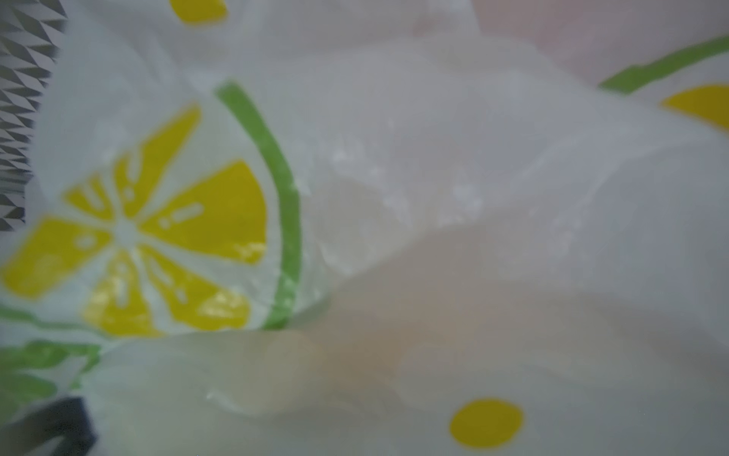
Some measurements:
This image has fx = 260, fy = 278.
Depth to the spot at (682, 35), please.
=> 11.8 cm from the camera.
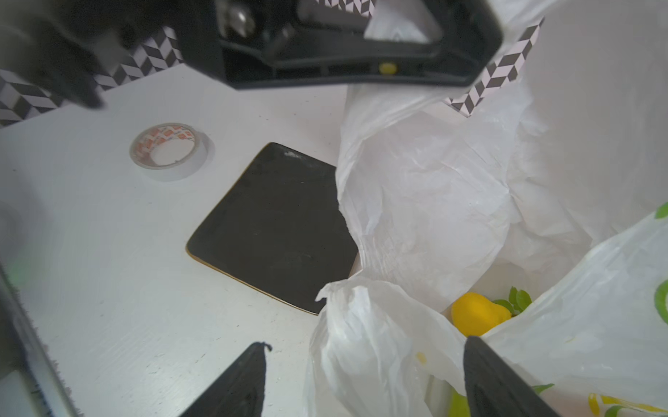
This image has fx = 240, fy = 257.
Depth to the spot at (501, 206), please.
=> 18.8 cm from the camera.
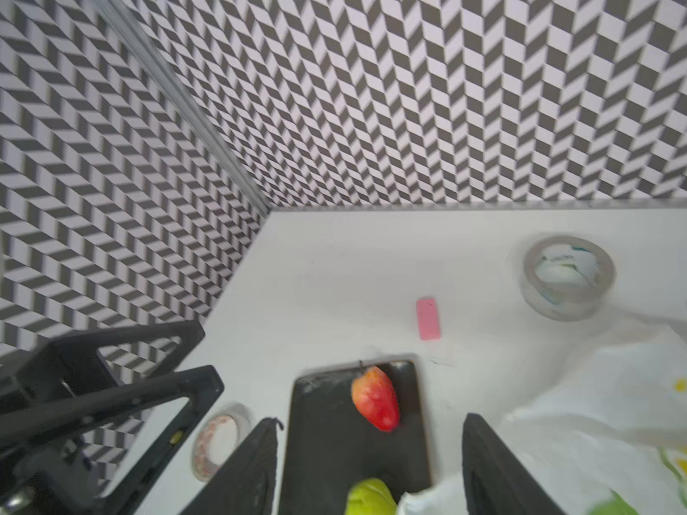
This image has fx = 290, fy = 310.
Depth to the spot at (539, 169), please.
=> 45.4 cm from the camera.
